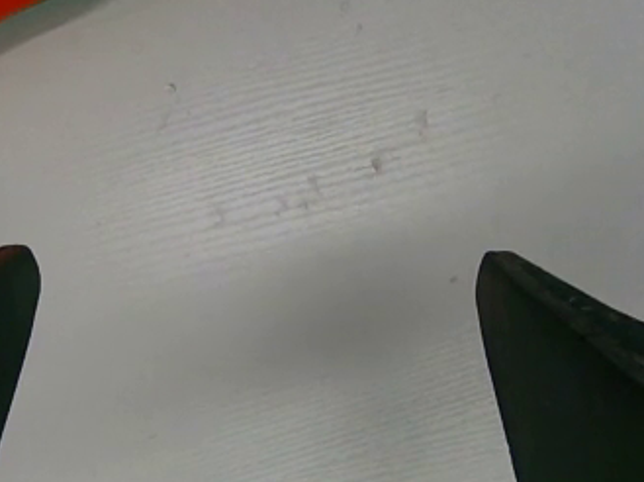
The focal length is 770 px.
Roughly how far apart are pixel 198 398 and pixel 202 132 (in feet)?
0.405

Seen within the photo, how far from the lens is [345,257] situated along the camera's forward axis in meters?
0.353

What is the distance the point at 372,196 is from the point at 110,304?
133mm

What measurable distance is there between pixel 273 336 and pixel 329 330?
0.026 meters

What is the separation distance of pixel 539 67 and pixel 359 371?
160mm

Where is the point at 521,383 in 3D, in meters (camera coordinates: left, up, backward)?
(-0.032, -0.023, -0.127)

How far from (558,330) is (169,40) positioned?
0.285 metres

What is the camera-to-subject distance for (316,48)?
350mm

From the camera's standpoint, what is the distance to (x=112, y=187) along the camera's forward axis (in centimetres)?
35.6

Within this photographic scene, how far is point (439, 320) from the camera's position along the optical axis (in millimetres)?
353

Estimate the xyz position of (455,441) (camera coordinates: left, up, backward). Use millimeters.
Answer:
(-59, -90, -355)

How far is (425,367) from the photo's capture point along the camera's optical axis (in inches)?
13.94

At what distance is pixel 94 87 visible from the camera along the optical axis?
1.164ft

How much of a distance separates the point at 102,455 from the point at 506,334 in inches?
10.90

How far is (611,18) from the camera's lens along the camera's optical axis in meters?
0.344

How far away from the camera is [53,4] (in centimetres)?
35.4

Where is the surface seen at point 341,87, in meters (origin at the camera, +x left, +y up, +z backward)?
(-0.009, 0.071, -0.350)

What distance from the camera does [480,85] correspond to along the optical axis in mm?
348
